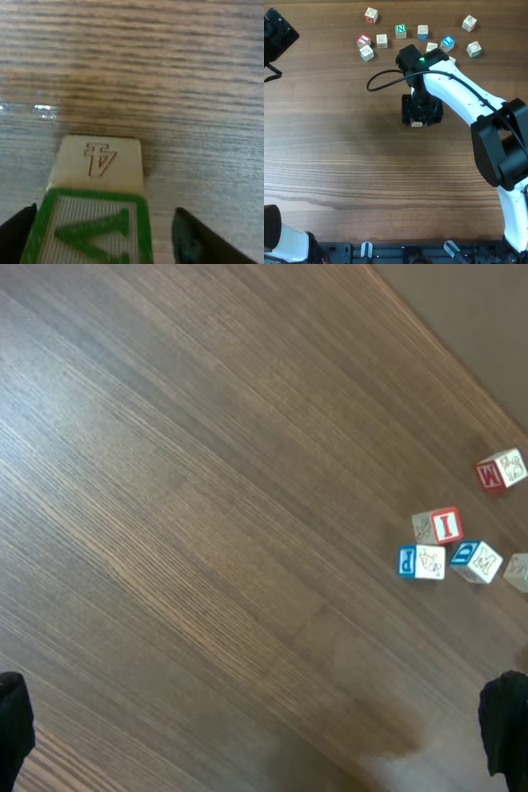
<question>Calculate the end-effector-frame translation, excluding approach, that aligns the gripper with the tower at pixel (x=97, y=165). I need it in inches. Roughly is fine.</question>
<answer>Correction is 0 in left and 1 in up.</answer>
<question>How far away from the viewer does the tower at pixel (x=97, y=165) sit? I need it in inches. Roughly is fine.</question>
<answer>I'd estimate 3 in.</answer>
